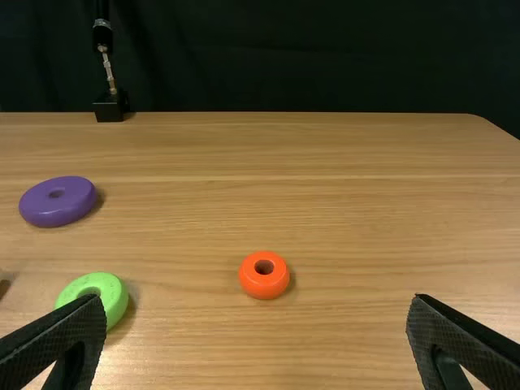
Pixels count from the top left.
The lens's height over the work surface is 22.9 centimetres.
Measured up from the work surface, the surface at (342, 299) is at 0.0 centimetres.
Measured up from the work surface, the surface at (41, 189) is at 2.0 centimetres.
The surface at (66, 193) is 2.0 centimetres above the work surface.
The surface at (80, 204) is 1.7 centimetres above the work surface.
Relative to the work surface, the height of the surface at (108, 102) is 3.4 centimetres.
